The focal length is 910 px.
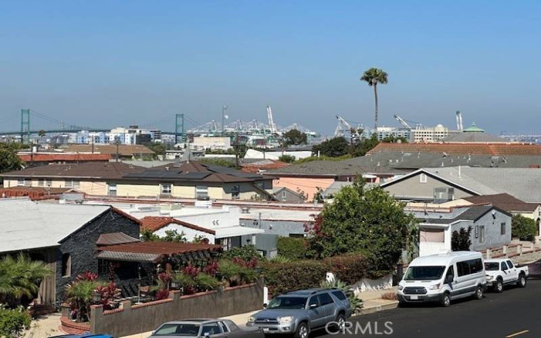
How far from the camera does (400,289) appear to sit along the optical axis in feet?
108

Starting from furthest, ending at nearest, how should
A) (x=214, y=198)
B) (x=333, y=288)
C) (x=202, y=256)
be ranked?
(x=214, y=198)
(x=202, y=256)
(x=333, y=288)

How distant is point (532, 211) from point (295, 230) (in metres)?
23.5

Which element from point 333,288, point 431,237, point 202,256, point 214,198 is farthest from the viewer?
point 214,198

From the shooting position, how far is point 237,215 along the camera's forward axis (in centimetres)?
4444

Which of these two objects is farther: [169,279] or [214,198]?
[214,198]

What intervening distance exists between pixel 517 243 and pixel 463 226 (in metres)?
8.83

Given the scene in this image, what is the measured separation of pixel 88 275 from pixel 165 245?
6410 mm

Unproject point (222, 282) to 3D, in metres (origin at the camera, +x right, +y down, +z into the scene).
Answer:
(-1.61, 3.80, 30.41)

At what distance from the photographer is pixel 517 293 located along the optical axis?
37.3 metres

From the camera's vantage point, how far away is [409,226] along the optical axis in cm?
4312

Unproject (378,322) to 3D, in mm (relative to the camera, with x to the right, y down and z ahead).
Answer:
(3399, 4848, 28766)

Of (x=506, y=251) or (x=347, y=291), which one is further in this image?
(x=506, y=251)

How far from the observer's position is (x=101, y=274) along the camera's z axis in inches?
1235

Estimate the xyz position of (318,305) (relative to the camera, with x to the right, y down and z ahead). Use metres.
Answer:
(1.39, 3.94, 26.28)

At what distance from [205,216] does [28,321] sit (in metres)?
20.3

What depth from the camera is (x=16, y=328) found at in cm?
2159

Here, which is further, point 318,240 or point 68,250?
point 318,240

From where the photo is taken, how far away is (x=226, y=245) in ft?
138

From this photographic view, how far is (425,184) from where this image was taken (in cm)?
7562

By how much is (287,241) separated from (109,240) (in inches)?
549

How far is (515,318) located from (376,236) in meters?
11.2

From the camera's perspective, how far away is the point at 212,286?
97.1 ft
